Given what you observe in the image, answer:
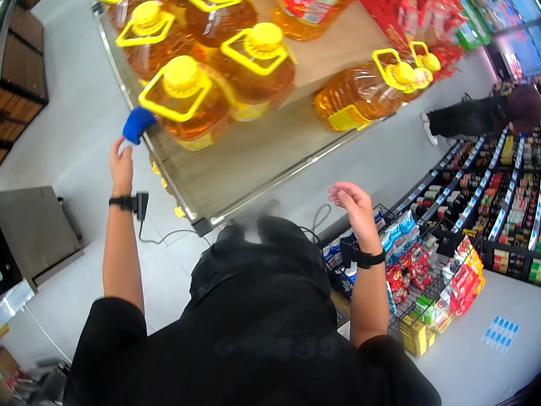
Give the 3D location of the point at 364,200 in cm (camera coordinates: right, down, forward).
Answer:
(19.1, -0.3, 42.5)

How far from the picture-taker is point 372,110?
463mm

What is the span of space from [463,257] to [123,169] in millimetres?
1419

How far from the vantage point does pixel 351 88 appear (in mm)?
458

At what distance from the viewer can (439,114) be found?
1539 mm

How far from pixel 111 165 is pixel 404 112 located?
7.565 feet

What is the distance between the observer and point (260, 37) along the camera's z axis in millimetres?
276

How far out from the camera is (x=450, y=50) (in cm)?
60.9

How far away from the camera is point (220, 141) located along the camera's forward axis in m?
0.614

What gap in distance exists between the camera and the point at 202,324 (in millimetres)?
273

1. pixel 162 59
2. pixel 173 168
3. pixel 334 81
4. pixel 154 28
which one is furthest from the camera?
pixel 173 168

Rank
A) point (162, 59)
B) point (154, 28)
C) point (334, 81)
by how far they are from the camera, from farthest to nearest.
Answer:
point (334, 81)
point (162, 59)
point (154, 28)

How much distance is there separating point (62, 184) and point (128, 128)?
57.43 inches

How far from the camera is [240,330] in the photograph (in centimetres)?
26.5

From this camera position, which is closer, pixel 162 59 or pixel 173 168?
pixel 162 59

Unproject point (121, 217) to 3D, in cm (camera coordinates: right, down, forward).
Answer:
(-30.2, 3.3, 37.6)

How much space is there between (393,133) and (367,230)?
1834 mm

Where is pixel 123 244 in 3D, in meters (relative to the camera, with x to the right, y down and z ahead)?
(-0.277, 0.084, 0.351)

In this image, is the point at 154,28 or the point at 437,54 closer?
the point at 154,28

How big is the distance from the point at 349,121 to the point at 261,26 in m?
0.360

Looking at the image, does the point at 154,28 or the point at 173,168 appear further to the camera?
the point at 173,168

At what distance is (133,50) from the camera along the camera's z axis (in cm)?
30.0

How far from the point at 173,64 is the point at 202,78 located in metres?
0.052
